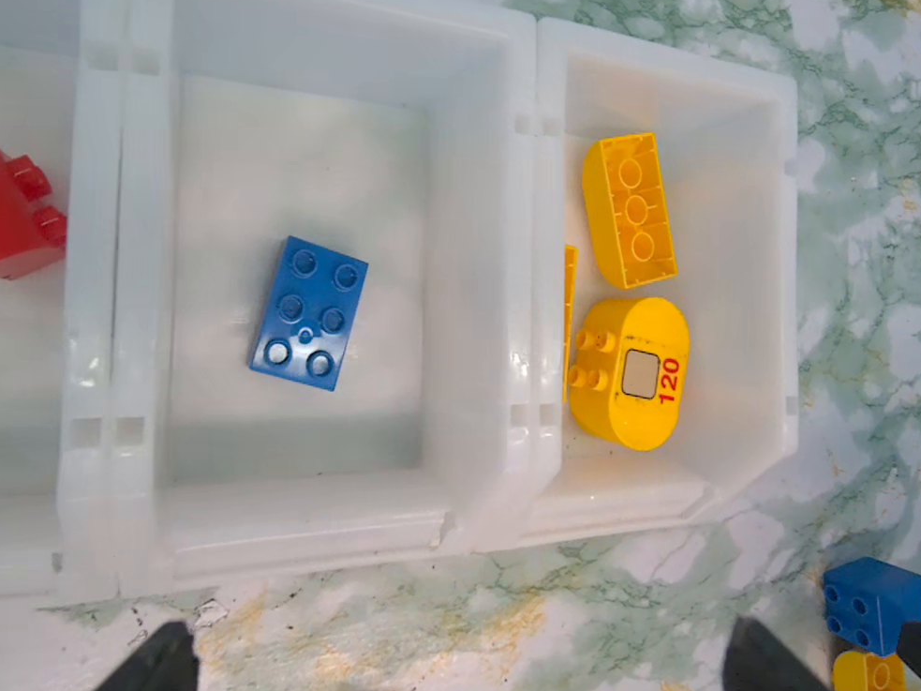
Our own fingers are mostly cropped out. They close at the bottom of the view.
> Verify: TCP axis passes within 0.04 m of the rounded yellow lego at pixel <627, 376>. Return a boolean.
False
> how much left or right till im lined up with the blue brick at pixel <308, 322>
I need it in metres.
0.051 m to the left.
> Advance the TCP 0.098 m along its approach direction: would it remain short of the blue brick at pixel <308, 322>? Return a boolean.
True
> Would the gripper still be short of the rounded yellow lego at pixel <627, 376> after advancing 0.07 m in the direction it points? Return a boolean.
True
